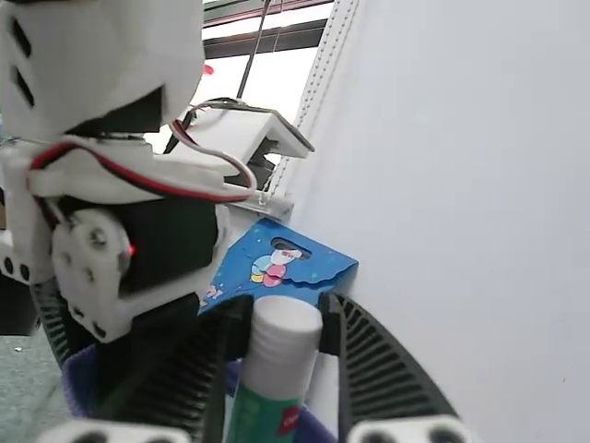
**Question:** how much farther is point [281, 234] compared to the glue stick at [272, 370]
In centimeters, please.
**Answer:** The gap is 44.2 cm.

**Question:** how much farther is point [354, 111] compared to point [502, 204]
In centimeters, please.
**Answer:** The gap is 14.6 cm.

**Question:** Which is closest to the camera between point [496, 425] and point [456, 241]?
**Answer:** That's point [496, 425].

**Question:** Estimate the distance from the camera to point [500, 113]. In centimeters, please.
**Answer:** It's about 45.6 cm away.

**Question:** How far are point [500, 113] and the glue stick at [272, 370] from each other, in centimeters?
**Answer:** Estimated: 43.4 cm.

**Question:** Looking at this photo, what's the depth of point [454, 377], in centimeters?
**Answer:** 41.0 cm, roughly.

